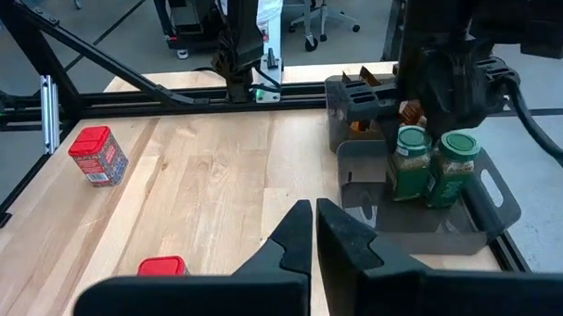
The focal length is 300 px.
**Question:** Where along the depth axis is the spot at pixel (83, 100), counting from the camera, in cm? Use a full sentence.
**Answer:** From the viewpoint of this photo, the spot at pixel (83, 100) is 65.3 cm away.

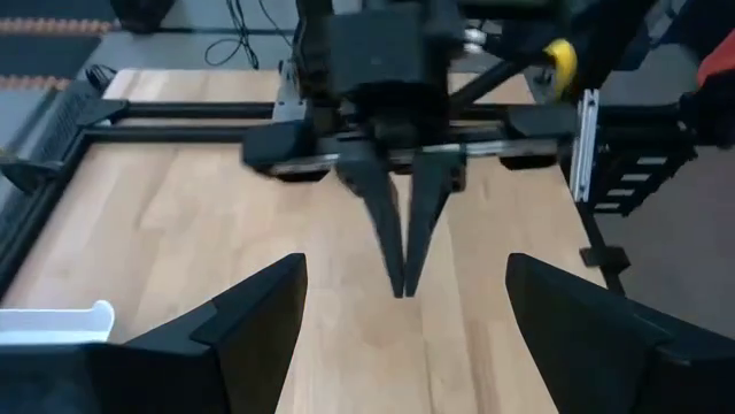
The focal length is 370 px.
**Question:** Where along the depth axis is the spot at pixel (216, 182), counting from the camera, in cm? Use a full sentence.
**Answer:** From the viewpoint of this photo, the spot at pixel (216, 182) is 53.0 cm away.

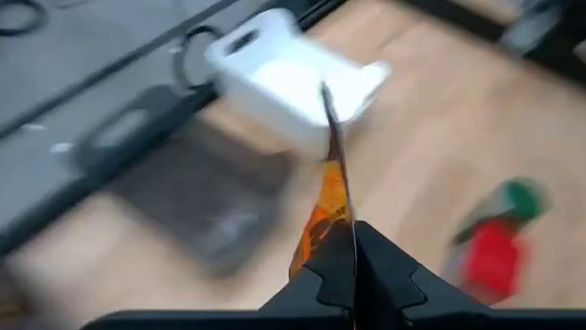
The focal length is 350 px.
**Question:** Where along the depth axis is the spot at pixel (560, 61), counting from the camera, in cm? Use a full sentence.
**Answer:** From the viewpoint of this photo, the spot at pixel (560, 61) is 58.4 cm away.

